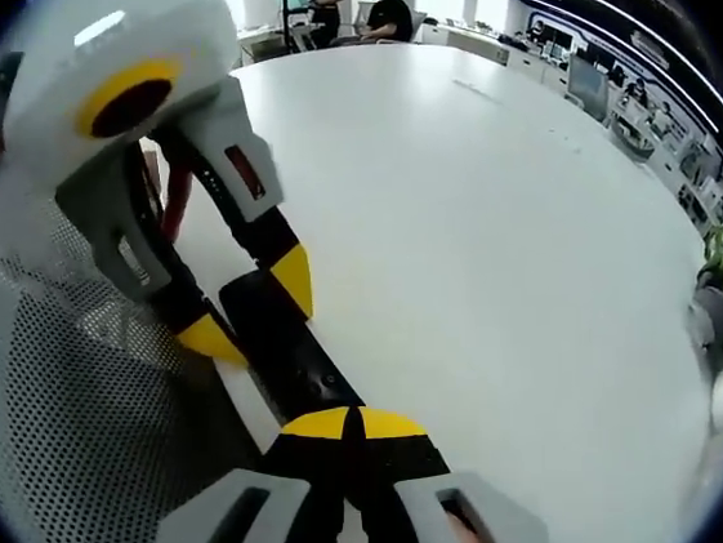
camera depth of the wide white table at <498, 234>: 213 millimeters
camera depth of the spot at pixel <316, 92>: 387 millimeters
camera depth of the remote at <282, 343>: 148 millimeters
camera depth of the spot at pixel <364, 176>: 247 millimeters
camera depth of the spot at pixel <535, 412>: 132 millimeters
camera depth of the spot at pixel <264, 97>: 386 millimeters
